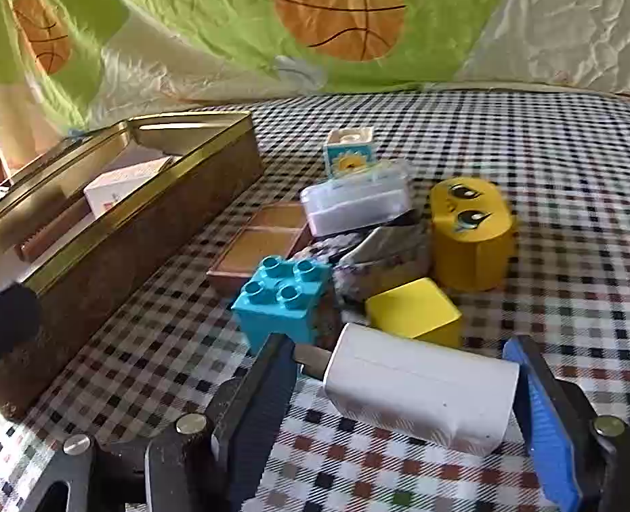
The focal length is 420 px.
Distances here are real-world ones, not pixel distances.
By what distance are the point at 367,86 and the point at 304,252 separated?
1.172ft

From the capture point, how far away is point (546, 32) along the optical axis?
35.9cm

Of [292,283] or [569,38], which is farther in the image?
[569,38]

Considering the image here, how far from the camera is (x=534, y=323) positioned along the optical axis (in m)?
0.167

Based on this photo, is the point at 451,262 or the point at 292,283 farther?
the point at 451,262

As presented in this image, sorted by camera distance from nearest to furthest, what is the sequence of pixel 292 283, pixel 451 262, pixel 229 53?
1. pixel 292 283
2. pixel 451 262
3. pixel 229 53

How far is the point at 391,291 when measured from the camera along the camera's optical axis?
0.168 m

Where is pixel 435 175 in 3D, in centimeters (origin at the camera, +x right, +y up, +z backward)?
(8.8, 5.9, -29.3)

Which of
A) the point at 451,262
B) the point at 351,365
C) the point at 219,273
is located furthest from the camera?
the point at 219,273

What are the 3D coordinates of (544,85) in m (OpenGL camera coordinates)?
(0.262, 0.201, -0.405)

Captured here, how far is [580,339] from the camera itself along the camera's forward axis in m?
0.151

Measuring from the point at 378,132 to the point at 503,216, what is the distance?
226 mm

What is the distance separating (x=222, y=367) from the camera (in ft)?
0.605

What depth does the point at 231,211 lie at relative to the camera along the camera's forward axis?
304mm

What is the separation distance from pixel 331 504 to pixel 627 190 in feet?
0.903

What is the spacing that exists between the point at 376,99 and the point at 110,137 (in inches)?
12.33

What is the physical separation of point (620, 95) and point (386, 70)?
29.1 cm

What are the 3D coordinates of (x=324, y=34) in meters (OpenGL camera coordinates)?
(0.002, 0.254, -0.435)

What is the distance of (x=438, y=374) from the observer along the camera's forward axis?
0.310ft

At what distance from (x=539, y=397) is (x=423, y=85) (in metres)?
0.451

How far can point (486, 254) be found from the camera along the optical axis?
0.178m

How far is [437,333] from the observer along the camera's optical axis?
14.9 centimetres

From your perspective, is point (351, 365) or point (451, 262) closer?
point (351, 365)
